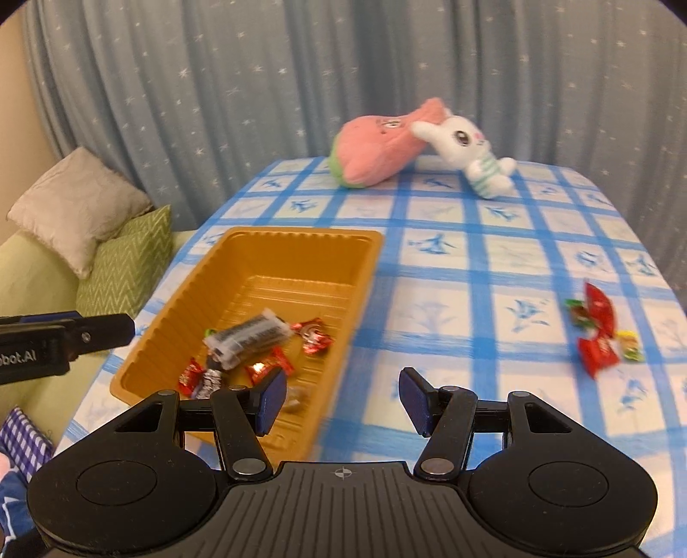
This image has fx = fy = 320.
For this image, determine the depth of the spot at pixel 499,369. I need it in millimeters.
279

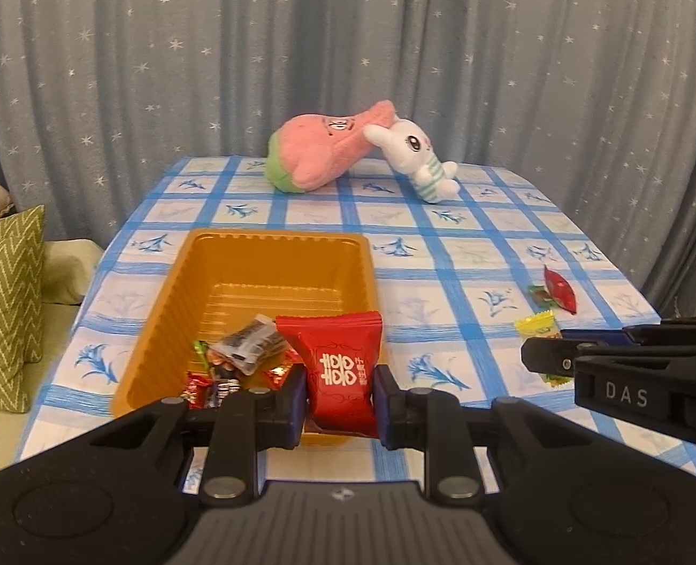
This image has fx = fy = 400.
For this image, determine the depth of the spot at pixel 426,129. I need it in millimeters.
878

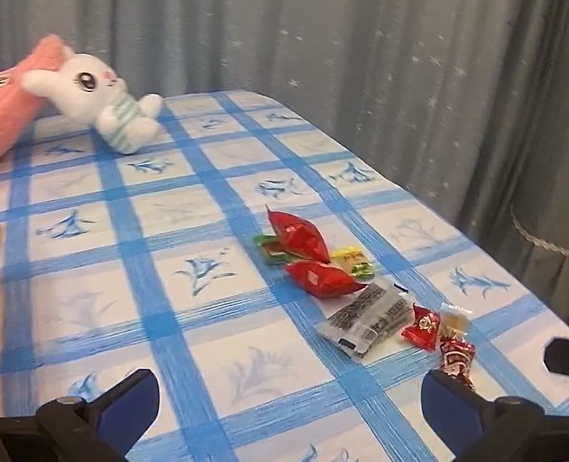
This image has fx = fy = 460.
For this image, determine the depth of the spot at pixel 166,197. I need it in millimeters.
507

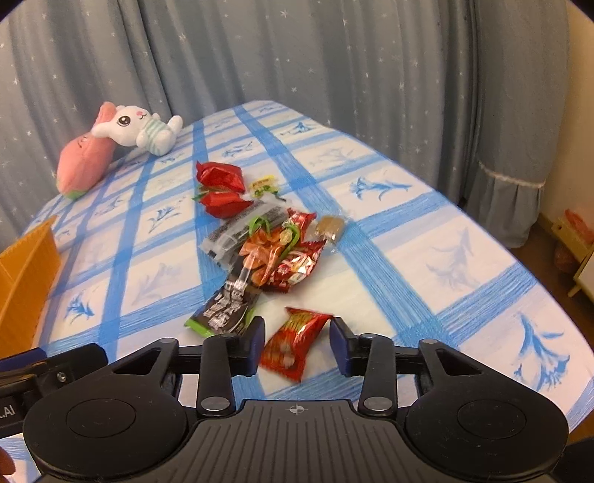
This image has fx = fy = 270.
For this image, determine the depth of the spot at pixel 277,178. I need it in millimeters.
330

